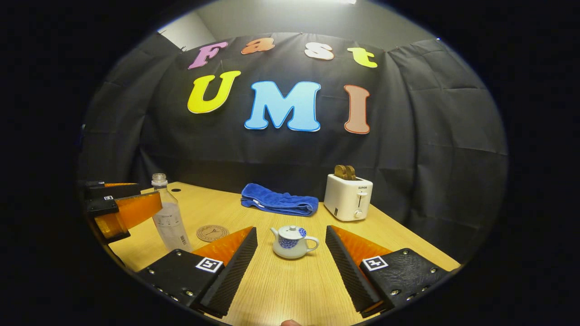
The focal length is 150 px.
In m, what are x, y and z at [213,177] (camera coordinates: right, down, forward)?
(-0.404, 0.059, 0.670)

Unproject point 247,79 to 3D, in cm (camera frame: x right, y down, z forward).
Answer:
(-23.6, -55.0, 62.2)

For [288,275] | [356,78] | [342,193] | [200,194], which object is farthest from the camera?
[356,78]

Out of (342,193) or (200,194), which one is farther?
(200,194)

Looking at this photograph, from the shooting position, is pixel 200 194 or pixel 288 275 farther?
pixel 200 194

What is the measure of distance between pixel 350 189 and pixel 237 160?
521 mm

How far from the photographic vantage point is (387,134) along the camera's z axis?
651 millimetres

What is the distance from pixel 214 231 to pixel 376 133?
87.4 centimetres

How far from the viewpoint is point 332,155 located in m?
0.678

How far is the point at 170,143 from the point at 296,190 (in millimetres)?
799

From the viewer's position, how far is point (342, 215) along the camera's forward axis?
1.520 ft

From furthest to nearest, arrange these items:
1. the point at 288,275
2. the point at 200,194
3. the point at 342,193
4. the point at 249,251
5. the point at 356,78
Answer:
the point at 356,78, the point at 200,194, the point at 342,193, the point at 288,275, the point at 249,251

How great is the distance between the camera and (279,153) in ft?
2.184

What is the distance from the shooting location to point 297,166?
67.7 cm

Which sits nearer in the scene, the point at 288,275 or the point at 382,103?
the point at 288,275

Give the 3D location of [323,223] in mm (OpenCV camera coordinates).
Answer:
(116, 224, 460)

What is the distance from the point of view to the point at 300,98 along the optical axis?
0.638 meters

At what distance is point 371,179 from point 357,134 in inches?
11.15

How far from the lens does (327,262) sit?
0.800 ft

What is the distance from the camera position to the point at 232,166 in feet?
2.184

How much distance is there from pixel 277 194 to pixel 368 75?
98.5 cm

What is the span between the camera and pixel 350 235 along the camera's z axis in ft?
0.392

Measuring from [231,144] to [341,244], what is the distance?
2.209 feet
